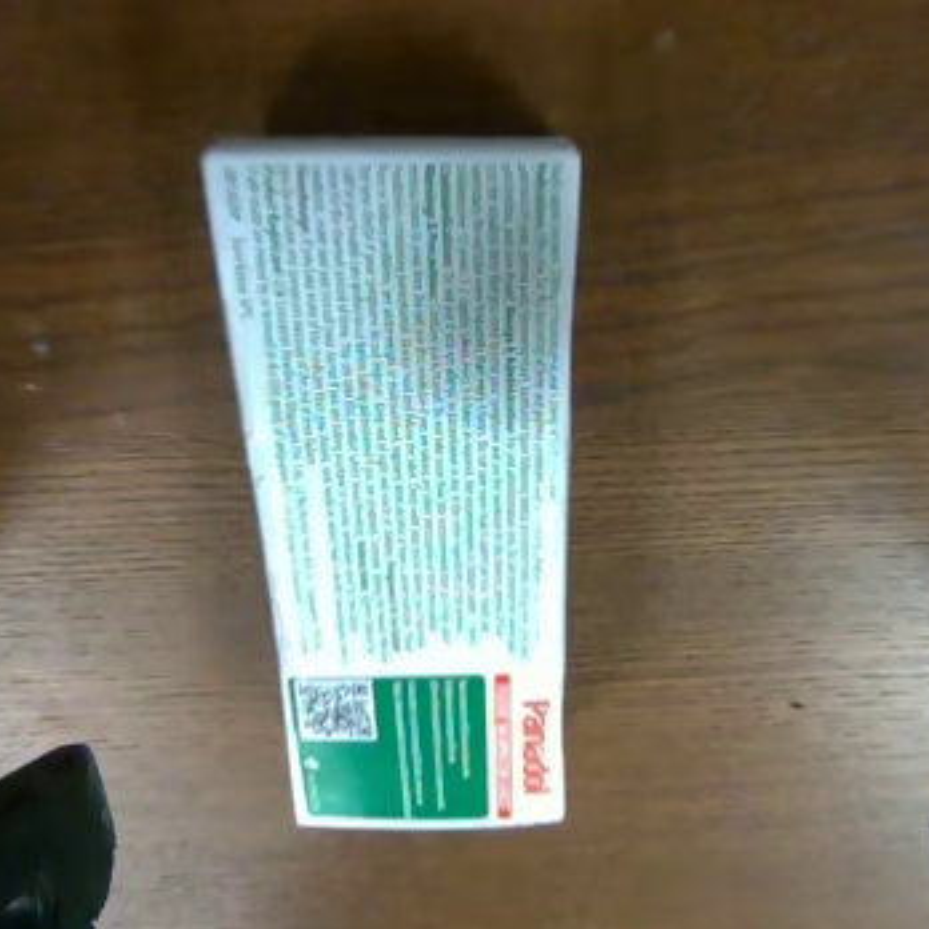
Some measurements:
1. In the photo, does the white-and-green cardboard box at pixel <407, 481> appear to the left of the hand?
Yes.
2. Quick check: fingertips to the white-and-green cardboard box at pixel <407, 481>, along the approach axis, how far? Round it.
5cm.
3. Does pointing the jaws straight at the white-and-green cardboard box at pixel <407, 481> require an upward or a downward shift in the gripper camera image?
Move up in the image.
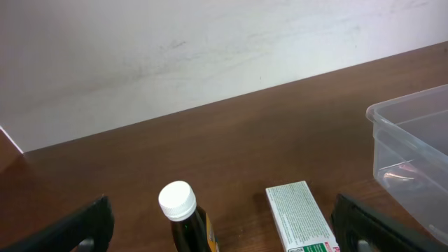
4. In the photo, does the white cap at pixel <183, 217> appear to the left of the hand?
Yes.
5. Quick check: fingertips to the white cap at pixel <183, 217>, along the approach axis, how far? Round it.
6cm.
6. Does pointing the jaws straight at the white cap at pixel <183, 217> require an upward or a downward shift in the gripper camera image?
Move down in the image.
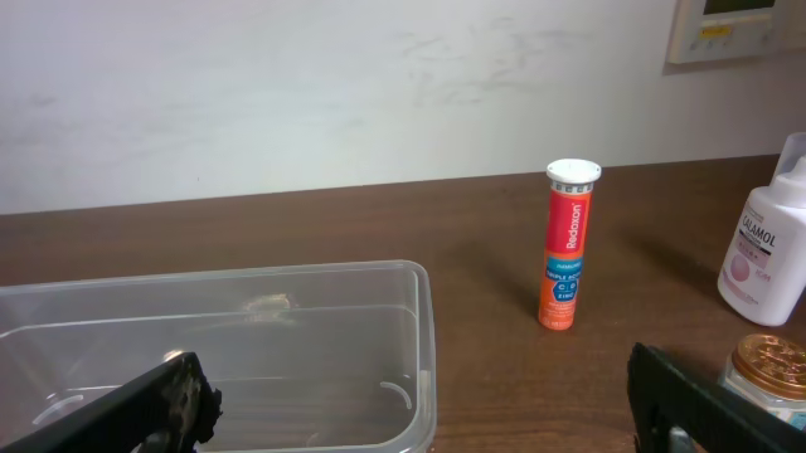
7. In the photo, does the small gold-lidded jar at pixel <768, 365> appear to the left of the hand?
No.
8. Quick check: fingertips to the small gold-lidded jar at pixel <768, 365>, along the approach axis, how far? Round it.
10cm.
